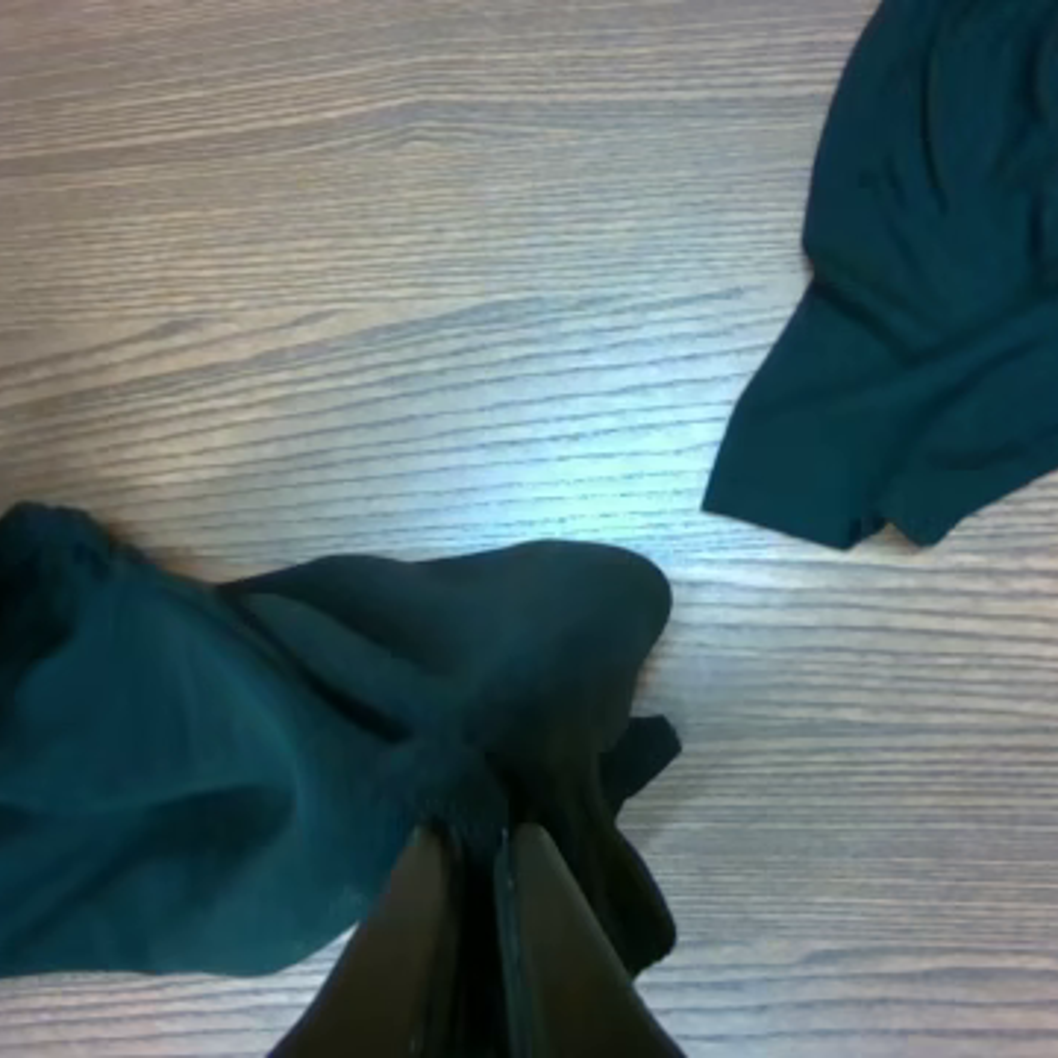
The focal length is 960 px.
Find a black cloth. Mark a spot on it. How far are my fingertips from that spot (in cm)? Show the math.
Where the fingertips would meet: pixel (474, 875), depth ≈ 9.5 cm
Black cloth: pixel (142, 774), depth ≈ 39.7 cm
Forward = object depth − fingertip depth = 39.7 − 9.5 = 30.2 cm
Right of the fingertips ≈ -13.9 cm
Down from the fingertips ≈ 6.9 cm
Total distance = √(forward² + right² + down²) = √(30.2² + (-13.9)² + 6.9²) = 34.0 cm
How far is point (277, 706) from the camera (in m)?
0.388
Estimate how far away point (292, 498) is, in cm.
45.3
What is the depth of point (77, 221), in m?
0.487
